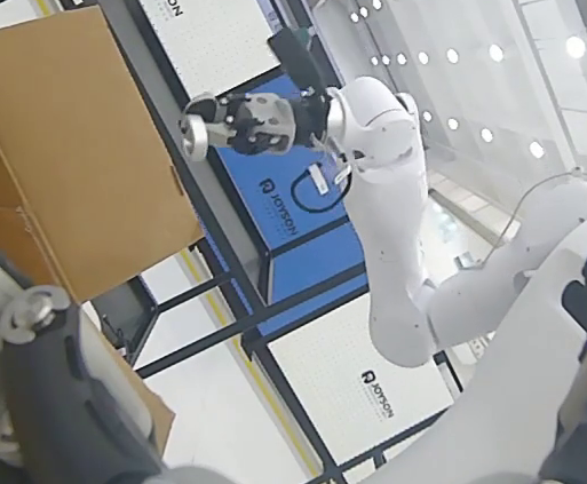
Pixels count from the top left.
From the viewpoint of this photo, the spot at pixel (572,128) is five hundred eighty-six centimetres away.
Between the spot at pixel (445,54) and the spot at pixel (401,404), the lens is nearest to the spot at pixel (401,404).
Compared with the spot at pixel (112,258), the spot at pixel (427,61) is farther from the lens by six hundred fifty-five centimetres.
